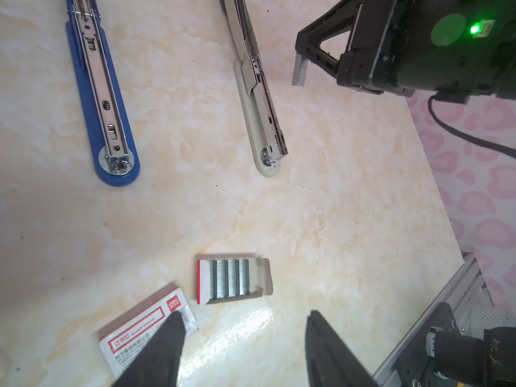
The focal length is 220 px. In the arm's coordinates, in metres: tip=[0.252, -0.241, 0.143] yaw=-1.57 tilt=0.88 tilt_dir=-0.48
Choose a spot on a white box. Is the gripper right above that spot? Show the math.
White box: at (141, 331)
Where the gripper would land: (174, 294)
Gap right in the image ≈ -0.024 m
Gap up in the image ≈ -0.025 m
Image right, in the arm's axes = (cos(yaw), sin(yaw)) = (cos(-1.57), sin(-1.57)) = (0.001, -1.000)
Image up, in the arm's axes = (-sin(yaw), cos(yaw)) = (1.000, 0.001)
Move = gap right × image right + gap up × image up = -0.024 × (0.001, -1.000) + (-0.025) × (1.000, 0.001) = (-0.025, 0.024) m
New position = tip + move = (0.252, -0.241) + (-0.025, 0.024) = (0.227, -0.217) m
Distance to move = √((-0.025)² + 0.024²) = 0.035 m
Lined up (within 0.02 m)? 0.035 ≥ 0.02, so no
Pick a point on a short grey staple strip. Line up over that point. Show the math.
Short grey staple strip: at (299, 70)
Where the gripper would land: (174, 294)
Gap right in the image ≈ 0.096 m
Gap up in the image ≈ 0.210 m
Image right, in the arm's axes = (cos(yaw), sin(yaw)) = (cos(-1.57), sin(-1.57)) = (0.001, -1.000)
Image up, in the arm's axes = (-sin(yaw), cos(yaw)) = (1.000, 0.001)
Move = gap right × image right + gap up × image up = 0.096 × (0.001, -1.000) + 0.210 × (1.000, 0.001) = (0.210, -0.096) m
New position = tip + move = (0.252, -0.241) + (0.210, -0.096) = (0.462, -0.337) m
Distance to move = √(0.210² + (-0.096)²) = 0.231 m
Lined up already (within 0.02 m)? 0.231 ≥ 0.02, so no
